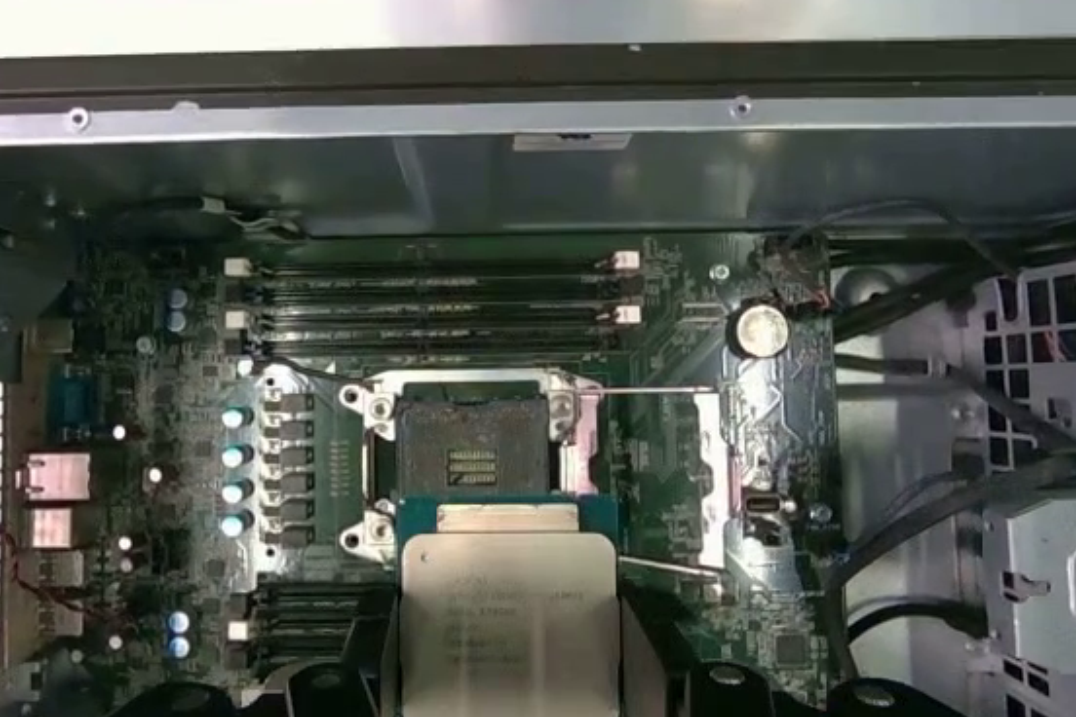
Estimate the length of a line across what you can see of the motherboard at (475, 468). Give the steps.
Real size: about 30.0 cm
Endpoints: (30, 468), (837, 468)
Size in pixels = 837 - 30 = 807 px
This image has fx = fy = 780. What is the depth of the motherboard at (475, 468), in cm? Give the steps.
Depth = focal length * real size / size in pixels = 780 * 30.0 / 807 = 29.0 cm
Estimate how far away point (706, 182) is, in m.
0.24
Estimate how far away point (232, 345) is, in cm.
28.9
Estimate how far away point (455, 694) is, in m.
0.15
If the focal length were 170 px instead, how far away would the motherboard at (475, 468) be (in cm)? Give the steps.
Depth = focal length * real size / size in pixels = 170 * 30.0 / 807 = 6.3 cm
